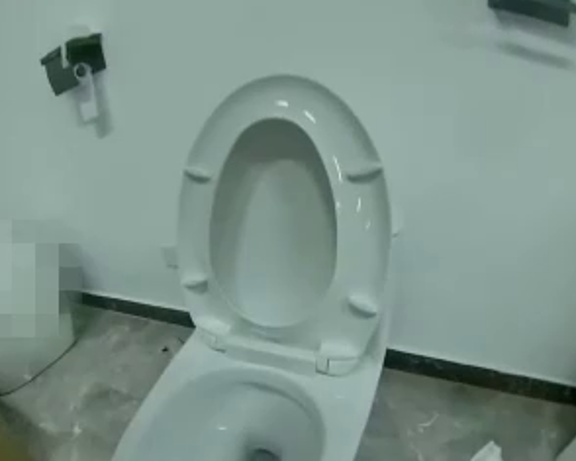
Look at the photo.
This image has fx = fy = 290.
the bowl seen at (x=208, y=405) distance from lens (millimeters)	494
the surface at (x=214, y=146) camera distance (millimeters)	466
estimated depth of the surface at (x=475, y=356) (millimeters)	792
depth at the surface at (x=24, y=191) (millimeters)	1161
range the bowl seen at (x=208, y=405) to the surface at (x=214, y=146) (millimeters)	470
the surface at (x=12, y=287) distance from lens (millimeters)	831
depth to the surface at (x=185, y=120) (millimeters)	813
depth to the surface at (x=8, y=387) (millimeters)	810
